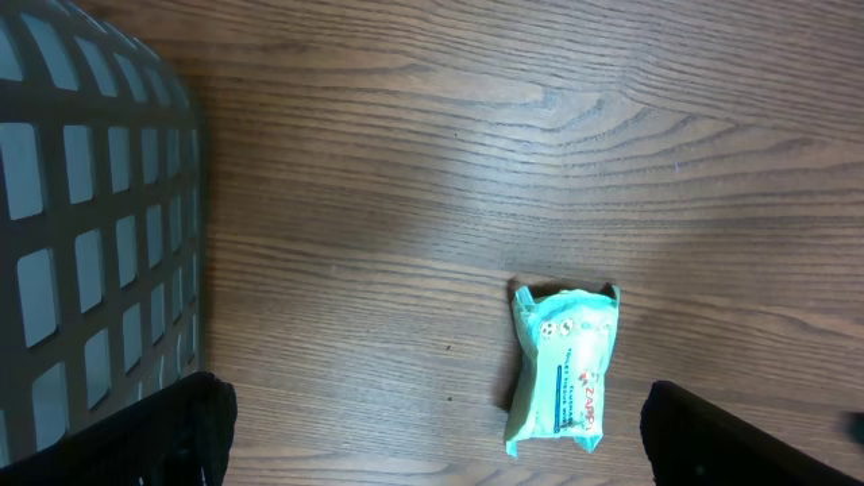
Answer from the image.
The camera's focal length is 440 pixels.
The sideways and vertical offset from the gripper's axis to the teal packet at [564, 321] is 8.6 cm to the right and 9.9 cm down.
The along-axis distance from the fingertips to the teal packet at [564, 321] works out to 16.4 cm.
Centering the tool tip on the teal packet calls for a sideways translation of 8.6 cm to the right.
